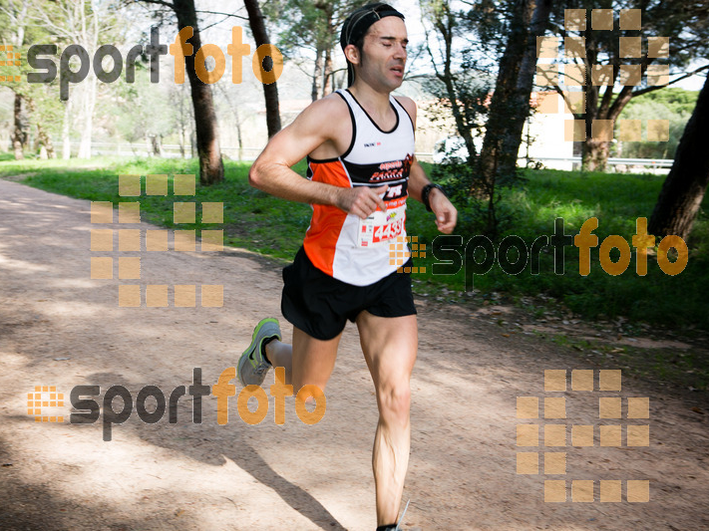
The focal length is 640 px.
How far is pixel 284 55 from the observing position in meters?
27.5

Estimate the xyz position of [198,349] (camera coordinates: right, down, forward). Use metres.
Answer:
(-1.35, 0.73, 5.57)

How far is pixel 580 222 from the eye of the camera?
11064mm

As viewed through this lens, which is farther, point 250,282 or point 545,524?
point 250,282

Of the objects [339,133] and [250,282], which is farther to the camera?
[250,282]

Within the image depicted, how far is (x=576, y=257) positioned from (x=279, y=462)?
6.97 metres

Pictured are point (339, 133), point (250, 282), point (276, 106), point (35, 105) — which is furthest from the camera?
point (35, 105)

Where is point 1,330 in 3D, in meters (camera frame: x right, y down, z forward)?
(-3.14, 0.58, 5.64)

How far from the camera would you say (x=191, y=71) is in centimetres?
1662

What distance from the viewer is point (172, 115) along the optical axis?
69.7 m

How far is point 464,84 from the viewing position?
9270 millimetres

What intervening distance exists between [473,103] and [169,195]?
945 cm

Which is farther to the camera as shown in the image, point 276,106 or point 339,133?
point 276,106

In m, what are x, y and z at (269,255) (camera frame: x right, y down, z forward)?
(-1.31, -0.15, 9.95)

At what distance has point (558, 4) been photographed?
65.9 ft

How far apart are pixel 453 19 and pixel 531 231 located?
4207 mm

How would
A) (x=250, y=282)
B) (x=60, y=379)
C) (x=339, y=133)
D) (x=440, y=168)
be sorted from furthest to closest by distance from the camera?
(x=440, y=168) → (x=250, y=282) → (x=60, y=379) → (x=339, y=133)

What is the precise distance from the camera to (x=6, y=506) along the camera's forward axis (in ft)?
9.83

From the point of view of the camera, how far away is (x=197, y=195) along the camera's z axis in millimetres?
15796

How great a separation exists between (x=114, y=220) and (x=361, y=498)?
1033cm

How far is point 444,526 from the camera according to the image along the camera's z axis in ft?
10.2

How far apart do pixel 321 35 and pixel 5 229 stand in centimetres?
1957

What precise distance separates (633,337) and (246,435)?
4.60 m
